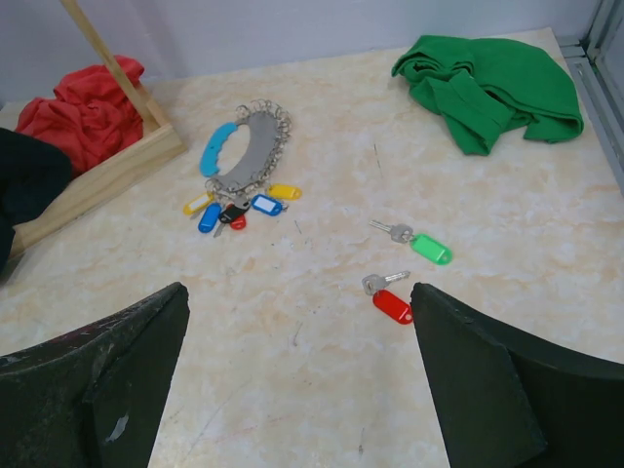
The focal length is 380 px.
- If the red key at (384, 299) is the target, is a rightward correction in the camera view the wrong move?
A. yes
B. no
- B.
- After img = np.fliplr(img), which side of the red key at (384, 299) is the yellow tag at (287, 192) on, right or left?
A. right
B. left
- A.
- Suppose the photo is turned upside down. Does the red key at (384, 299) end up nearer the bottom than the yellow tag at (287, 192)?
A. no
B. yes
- A.
